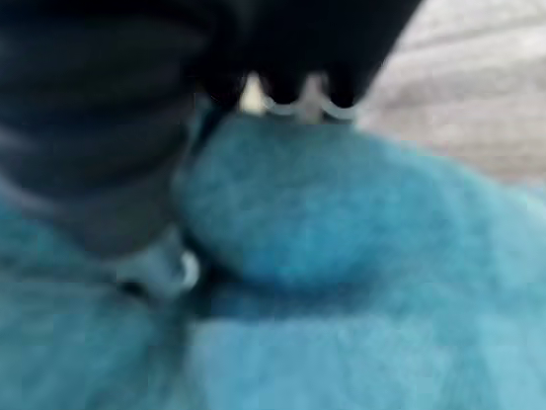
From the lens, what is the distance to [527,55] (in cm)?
26.1

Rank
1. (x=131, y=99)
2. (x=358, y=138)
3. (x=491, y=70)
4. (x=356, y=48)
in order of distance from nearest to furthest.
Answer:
(x=131, y=99) → (x=356, y=48) → (x=358, y=138) → (x=491, y=70)

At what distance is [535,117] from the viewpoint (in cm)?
25.1

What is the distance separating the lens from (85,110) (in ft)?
0.17

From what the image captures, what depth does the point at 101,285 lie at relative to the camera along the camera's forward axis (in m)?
0.10

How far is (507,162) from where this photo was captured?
25.6 centimetres

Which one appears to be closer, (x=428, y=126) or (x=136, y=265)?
(x=136, y=265)

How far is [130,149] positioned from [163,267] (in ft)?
0.16

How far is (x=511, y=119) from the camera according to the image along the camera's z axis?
260mm

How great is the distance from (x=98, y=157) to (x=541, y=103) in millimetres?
313

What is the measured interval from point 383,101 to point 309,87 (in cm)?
23.6

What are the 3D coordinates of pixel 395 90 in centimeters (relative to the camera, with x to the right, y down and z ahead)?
(12.2, -11.4, 32.3)

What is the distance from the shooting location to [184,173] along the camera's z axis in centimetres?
10.7

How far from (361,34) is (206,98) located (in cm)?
5.9

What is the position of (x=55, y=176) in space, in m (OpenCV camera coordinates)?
(-0.042, -0.005, 0.059)

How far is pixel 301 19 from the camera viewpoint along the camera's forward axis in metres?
0.07

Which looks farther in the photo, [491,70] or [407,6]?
[491,70]
